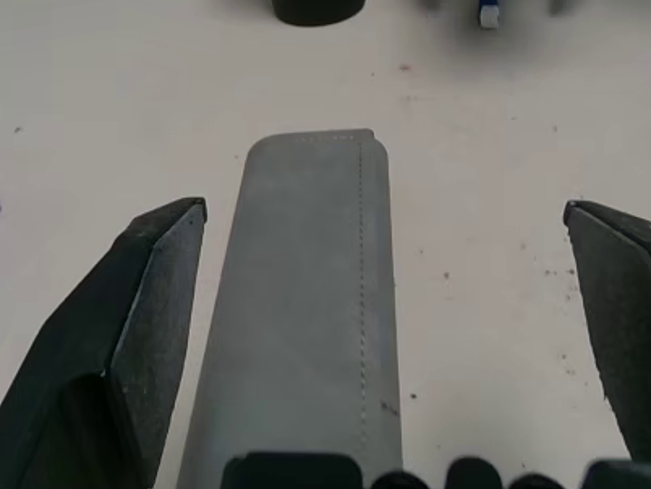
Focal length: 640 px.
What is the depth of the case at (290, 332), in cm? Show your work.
Physical size ~ 5.6 cm
Edge pixels: (209, 332), (395, 332)
Apparent size = 395 - 209 = 186 px
Distance from the camera = focal length * physical size / apparent size = 640 * 5.6 / 186 = 19.3 cm
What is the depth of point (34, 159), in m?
0.316
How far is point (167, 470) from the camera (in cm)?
18.1
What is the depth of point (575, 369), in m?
0.193
